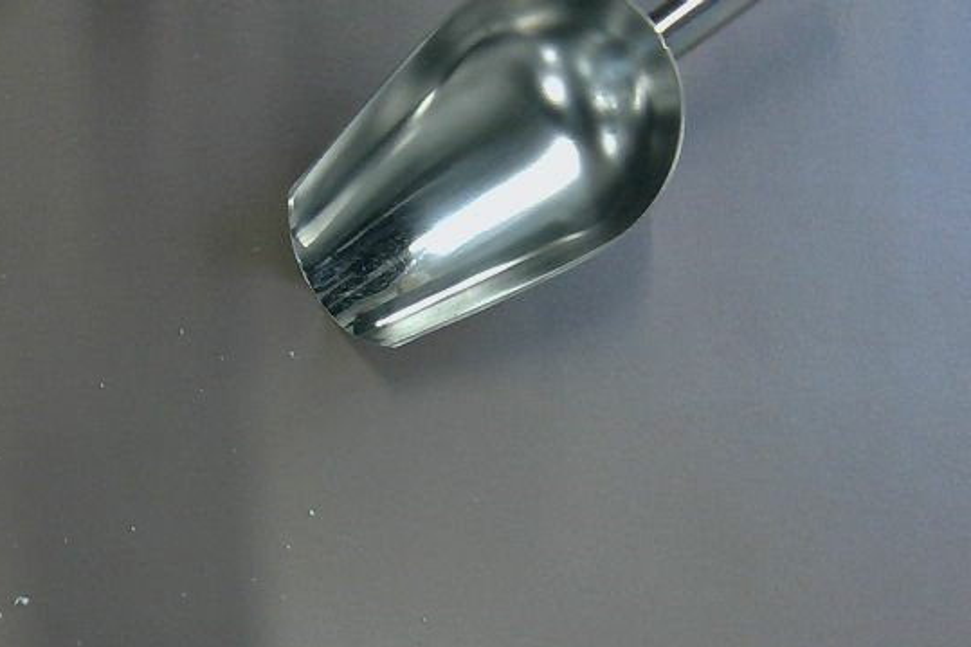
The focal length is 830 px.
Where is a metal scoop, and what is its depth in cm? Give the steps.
Location: (485, 170)
Edge pixels: (425, 41), (619, 235)
Apparent size = √((619 - 425)² + (235 - 41)²) = 274 px
Physical size ≈ 9.6 cm
Distance from the camera = focal length · physical size / apparent size = 830 · 9.6 / 274 = 29.1 cm
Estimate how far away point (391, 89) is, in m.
0.297
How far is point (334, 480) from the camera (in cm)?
33.1
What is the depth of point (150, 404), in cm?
32.9
